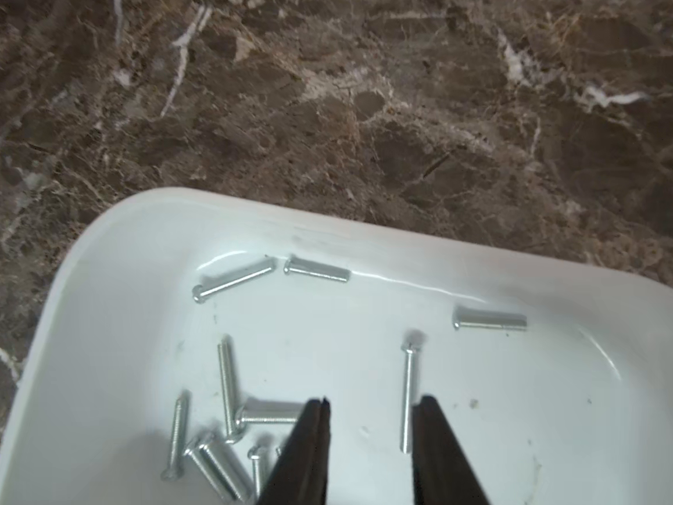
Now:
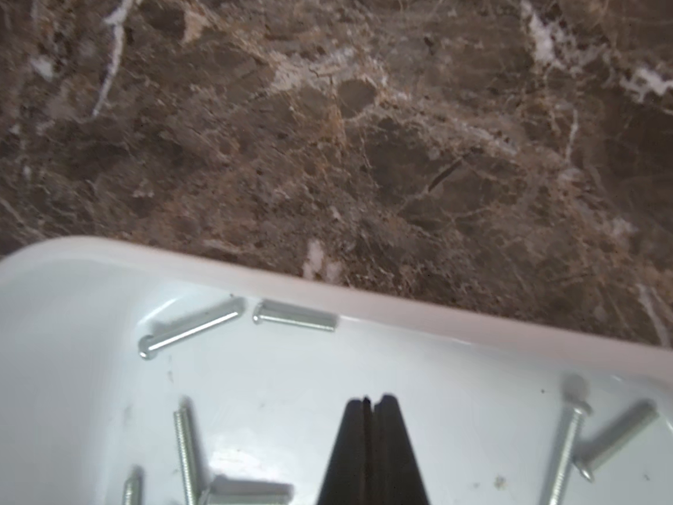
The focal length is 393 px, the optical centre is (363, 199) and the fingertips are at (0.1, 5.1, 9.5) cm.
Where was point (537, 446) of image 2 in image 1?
[503, 374]
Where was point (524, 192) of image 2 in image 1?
[498, 180]
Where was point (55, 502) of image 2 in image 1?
[126, 406]
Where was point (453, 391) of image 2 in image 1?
[438, 333]
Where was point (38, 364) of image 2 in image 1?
[127, 290]
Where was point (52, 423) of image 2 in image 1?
[130, 341]
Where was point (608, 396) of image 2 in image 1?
[557, 329]
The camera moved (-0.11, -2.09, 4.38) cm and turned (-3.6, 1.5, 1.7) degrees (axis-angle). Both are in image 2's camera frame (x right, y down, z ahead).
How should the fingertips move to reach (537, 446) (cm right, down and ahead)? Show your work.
In image 1: (503, 374)
Lens distortion: small
With the camera's turn undone = (503, 374) rotated by (3.6, -1.5, -1.7) degrees = (493, 340)
Shift in y = 340 - 446 = -106 px
Pixels from centre = 340 - 199 = 141 px
Depth = (focal length × move down - pixels from centre × move ahead) / shift = (393 × (-2.09) - 141 × 4.38) / (-106) = (-821.37 - 617.58) / (-106) = -1438.95 / (-106) = 13.6 cm
Right of the camera ≈ 6.0 cm
Down from the camera ≈ 8.0 cm
Offset = (right, down, depth) - fingertips = (6.0, 8.0, 13.6) - (0.1, 5.1, 9.5) = (5.9, 2.9, 4.1) cm
Between the fingers? no
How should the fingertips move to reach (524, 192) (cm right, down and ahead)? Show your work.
In image 1: (498, 180)
Lens distortion: small
With the camera's turn undone = (498, 180) rotated by (3.6, -1.5, -1.7) degrees = (486, 152)
Shift in y = 152 - 192 = -40 px
Pixels from centre = 152 - 199 = -47 px
Depth = (focal length × move down - pixels from centre × move ahead) / shift = (393 × (-2.09) - (-47) × 4.38) / (-40) = (-821.37 - (-205.86)) / (-40) = -615.51 / (-40) = 15.4 cm
Right of the camera = (x - centre x) × depth / focal length = (524 - 363) × 15.4 / 393 = 6.3 cm
Down from the camera = (y - centre y) × depth / focal length = (192 - 199) × 15.4 / 393 = -0.3 cm
Offset = (right, down, depth) - fingertips = (6.3, -0.3, 15.4) - (0.1, 5.1, 9.5) = (6.2, -5.4, 5.9) cm
Between the fingers? no
